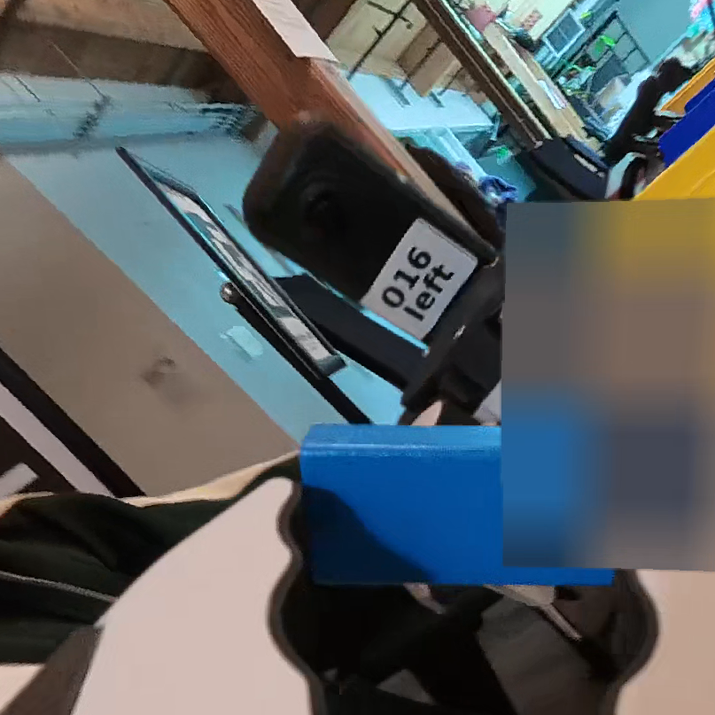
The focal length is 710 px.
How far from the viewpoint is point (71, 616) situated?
1.308 ft

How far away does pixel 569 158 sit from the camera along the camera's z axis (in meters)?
2.575

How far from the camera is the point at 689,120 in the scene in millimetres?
835

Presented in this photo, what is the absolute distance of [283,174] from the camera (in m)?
0.257

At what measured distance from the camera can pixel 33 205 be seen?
4513mm

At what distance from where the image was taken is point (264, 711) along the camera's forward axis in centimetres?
7.5

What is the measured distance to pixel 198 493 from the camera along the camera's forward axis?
0.515 meters
